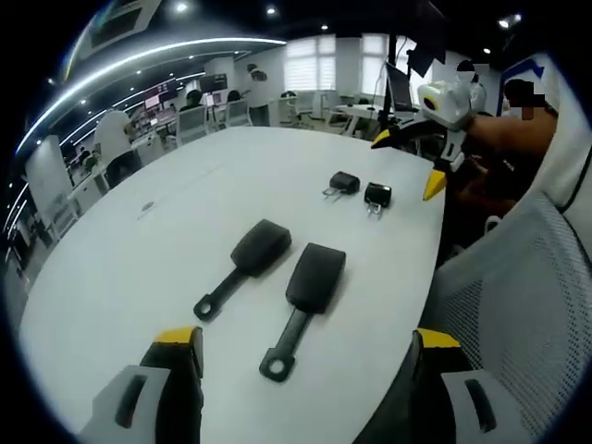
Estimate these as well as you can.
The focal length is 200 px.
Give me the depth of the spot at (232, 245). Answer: 272 mm.
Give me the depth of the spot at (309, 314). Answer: 189 mm.
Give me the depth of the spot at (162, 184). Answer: 460 mm.
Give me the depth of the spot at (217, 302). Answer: 199 mm.
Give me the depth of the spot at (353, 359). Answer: 156 mm.
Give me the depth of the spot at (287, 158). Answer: 500 mm.
